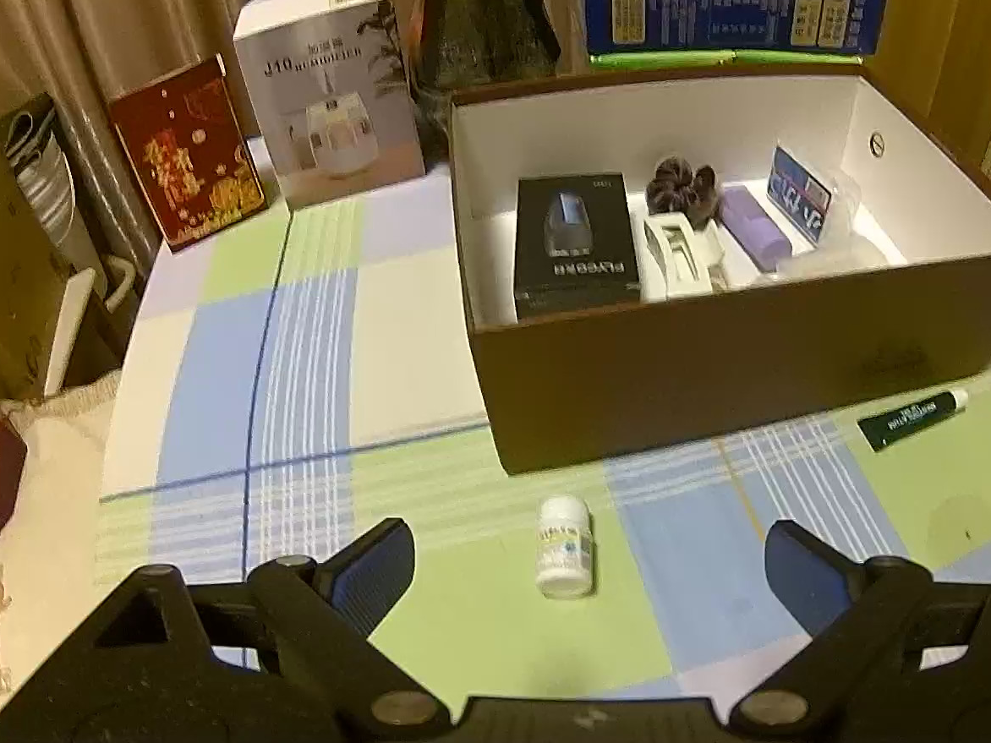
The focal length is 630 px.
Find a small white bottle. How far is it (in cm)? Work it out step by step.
Pixel: (566, 545)
Opposite edges: (565, 494), (565, 599)
Size in the image = 599 - 494 = 105 px
True size: about 5.4 cm
Depth = focal length * true size / size in the image = 630 * 5.4 / 105 = 32.4 cm
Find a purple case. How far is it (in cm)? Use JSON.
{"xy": [756, 228], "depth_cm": 45.0}
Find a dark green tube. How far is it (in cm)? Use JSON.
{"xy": [912, 418], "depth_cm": 36.0}
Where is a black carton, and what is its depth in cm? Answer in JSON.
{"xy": [576, 248], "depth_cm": 40.7}
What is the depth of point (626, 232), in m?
0.420
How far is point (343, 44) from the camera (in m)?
0.426
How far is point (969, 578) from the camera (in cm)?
29.7
